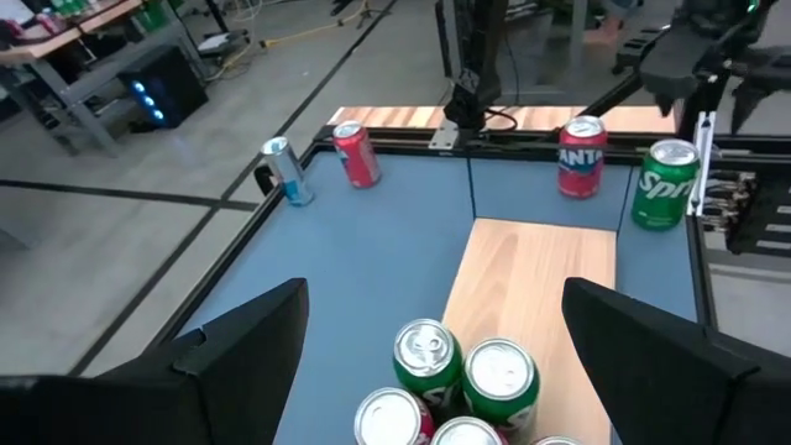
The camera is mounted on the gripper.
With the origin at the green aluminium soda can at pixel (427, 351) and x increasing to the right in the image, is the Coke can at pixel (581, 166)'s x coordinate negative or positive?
positive

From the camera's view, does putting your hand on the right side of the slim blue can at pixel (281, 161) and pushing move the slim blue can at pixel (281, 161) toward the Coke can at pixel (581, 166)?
no

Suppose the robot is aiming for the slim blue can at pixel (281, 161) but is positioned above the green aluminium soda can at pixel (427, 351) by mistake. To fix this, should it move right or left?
left

